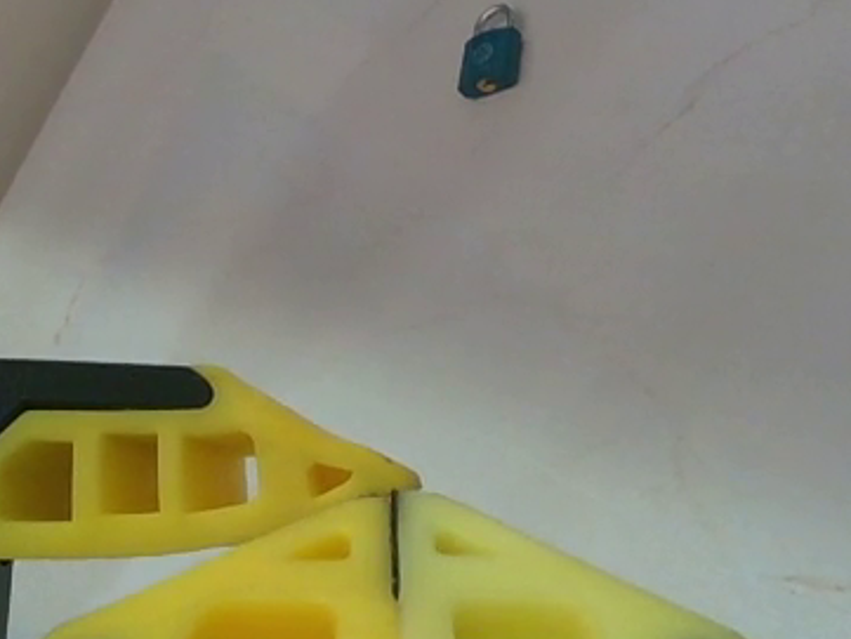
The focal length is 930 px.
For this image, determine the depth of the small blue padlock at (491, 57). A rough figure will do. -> roughly 37 centimeters
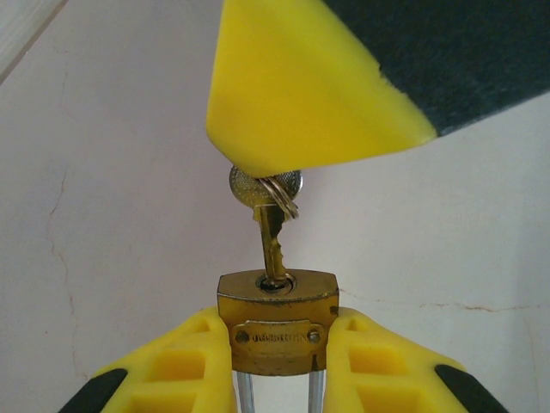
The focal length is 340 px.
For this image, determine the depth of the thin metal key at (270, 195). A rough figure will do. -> roughly 8 centimeters
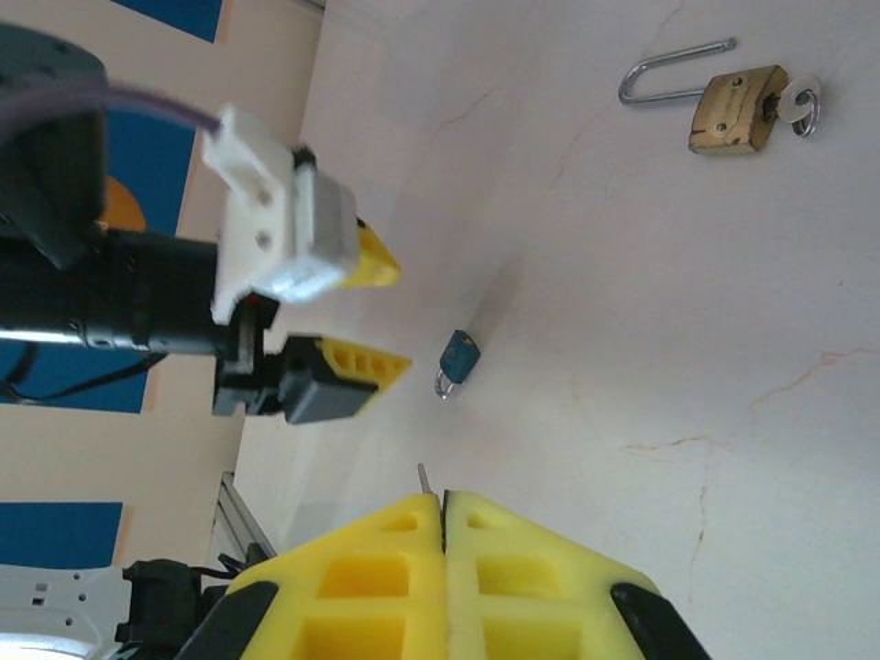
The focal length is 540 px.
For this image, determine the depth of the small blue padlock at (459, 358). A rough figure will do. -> roughly 32 centimeters
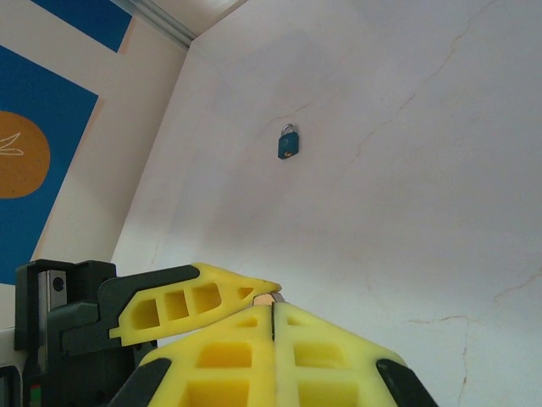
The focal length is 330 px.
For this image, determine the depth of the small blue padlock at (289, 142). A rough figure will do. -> roughly 37 centimeters
